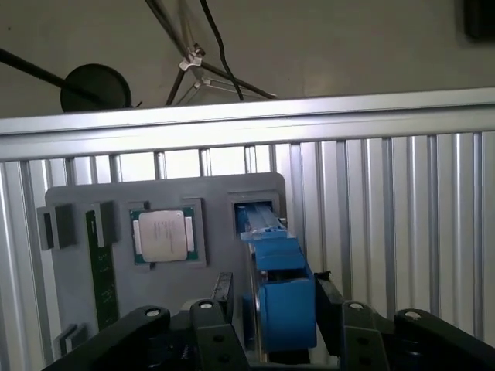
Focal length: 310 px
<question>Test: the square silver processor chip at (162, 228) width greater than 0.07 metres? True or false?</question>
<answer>False.</answer>
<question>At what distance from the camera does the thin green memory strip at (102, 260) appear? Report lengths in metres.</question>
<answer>Somewhere near 0.252 metres.</answer>
